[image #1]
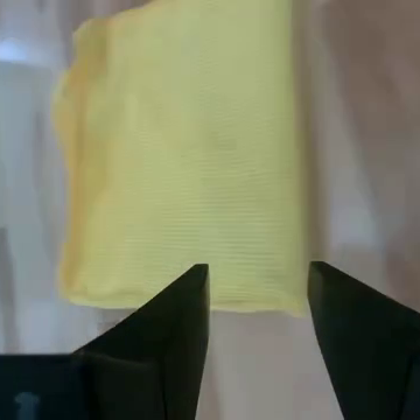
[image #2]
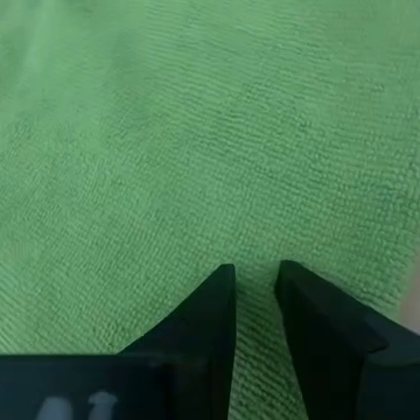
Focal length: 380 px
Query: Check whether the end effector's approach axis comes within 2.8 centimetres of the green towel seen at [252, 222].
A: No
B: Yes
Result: B: Yes
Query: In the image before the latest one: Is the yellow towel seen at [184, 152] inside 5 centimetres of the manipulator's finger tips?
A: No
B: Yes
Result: A: No
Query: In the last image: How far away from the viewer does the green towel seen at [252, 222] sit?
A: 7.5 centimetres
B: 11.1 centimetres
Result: B: 11.1 centimetres
